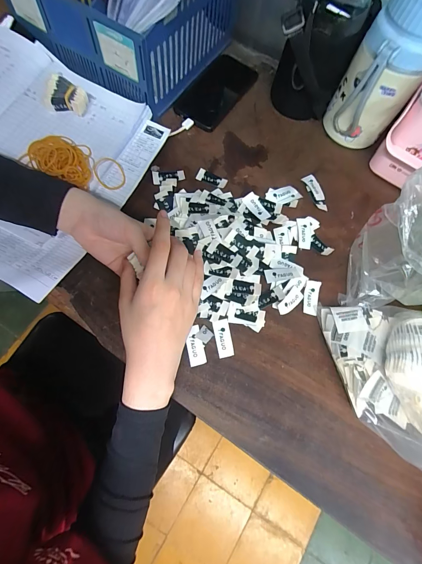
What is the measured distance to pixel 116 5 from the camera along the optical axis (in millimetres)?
363

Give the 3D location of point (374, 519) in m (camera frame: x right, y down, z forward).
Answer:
(0.176, 0.255, 0.310)

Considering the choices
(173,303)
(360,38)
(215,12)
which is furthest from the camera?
(215,12)

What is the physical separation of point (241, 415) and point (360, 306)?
201 mm

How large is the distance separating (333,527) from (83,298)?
106.0cm

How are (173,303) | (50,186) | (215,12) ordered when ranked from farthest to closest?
(215,12) → (50,186) → (173,303)

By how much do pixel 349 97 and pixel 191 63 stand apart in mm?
250

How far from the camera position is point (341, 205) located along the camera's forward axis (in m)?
0.443

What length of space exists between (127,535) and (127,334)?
0.648ft

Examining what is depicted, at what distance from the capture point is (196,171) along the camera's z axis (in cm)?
43.0

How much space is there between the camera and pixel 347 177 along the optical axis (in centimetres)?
46.4

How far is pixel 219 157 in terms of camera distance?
448 millimetres

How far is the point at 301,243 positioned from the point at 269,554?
1006 mm

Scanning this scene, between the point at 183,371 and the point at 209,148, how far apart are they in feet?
1.094

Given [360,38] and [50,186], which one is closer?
[50,186]

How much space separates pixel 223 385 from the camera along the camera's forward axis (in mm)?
344

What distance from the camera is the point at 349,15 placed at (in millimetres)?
352

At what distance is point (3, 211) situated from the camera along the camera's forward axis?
343mm

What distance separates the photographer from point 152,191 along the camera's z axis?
0.416 metres

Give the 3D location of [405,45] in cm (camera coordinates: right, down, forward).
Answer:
(22.4, -27.2, 33.2)

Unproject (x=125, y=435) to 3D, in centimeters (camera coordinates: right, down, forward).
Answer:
(-8.3, 15.0, 28.3)

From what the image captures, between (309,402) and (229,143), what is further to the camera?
(229,143)
